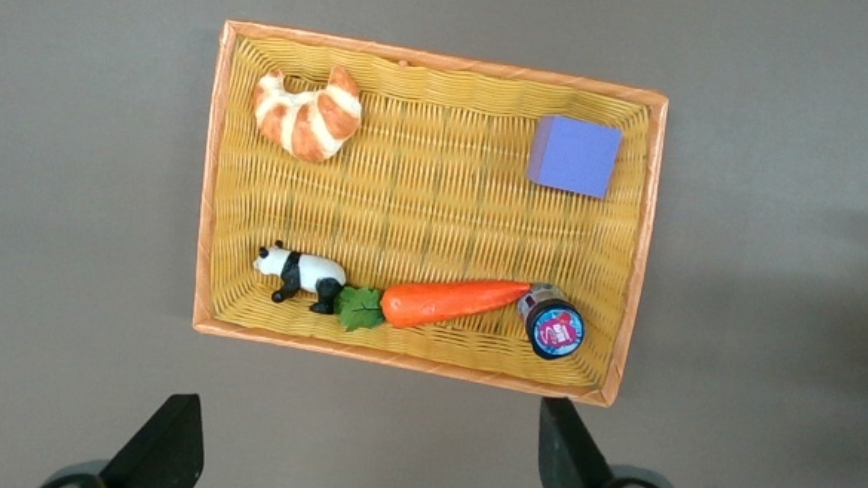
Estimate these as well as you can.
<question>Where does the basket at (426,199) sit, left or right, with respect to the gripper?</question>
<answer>right</answer>
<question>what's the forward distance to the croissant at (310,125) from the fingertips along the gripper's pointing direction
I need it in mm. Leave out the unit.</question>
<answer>366</answer>
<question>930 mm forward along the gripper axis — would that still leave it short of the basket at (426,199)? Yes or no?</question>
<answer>No</answer>
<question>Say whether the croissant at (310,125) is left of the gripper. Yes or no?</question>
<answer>Yes</answer>
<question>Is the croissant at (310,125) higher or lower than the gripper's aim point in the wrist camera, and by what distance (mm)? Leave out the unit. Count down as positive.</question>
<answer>-111</answer>
